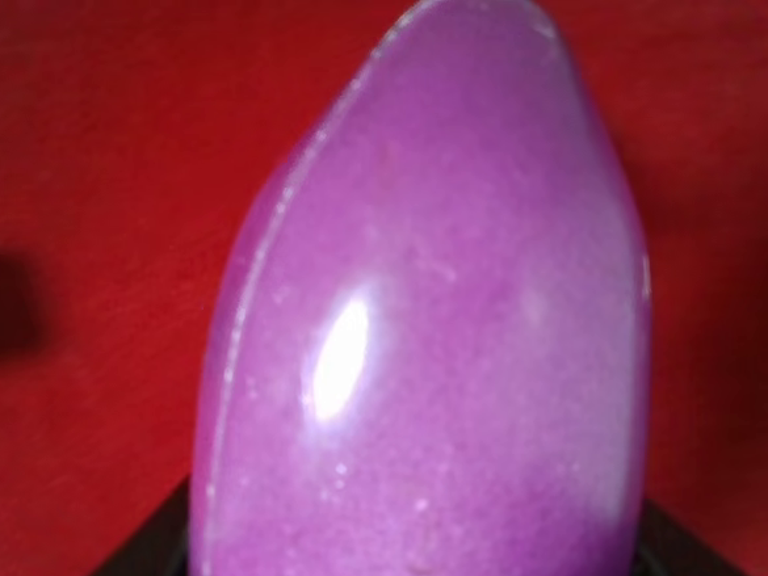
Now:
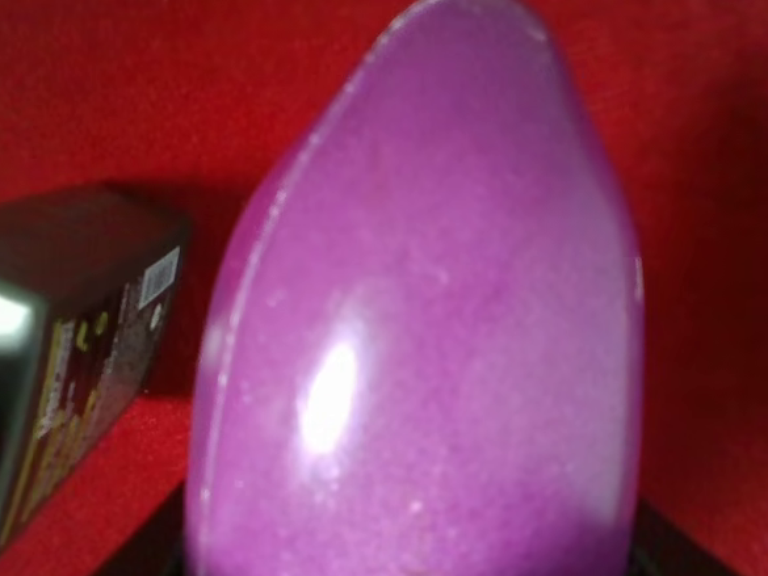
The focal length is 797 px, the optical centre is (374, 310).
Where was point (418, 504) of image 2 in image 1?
moved
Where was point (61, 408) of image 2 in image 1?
hidden
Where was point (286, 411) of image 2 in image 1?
moved
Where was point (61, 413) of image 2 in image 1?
hidden
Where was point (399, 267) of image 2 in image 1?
moved
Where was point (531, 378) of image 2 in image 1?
moved
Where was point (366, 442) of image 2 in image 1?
moved
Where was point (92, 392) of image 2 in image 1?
hidden
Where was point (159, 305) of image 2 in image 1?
hidden
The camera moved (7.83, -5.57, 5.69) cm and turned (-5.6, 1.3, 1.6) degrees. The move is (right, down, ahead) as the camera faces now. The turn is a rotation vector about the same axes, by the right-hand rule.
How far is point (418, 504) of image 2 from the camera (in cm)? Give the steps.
In image 1: it moved, so can't triangulate
Depth ≈ 7.0 cm
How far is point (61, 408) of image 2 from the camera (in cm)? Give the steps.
In image 1: hidden, so can't triangulate
Depth ≈ 16.2 cm
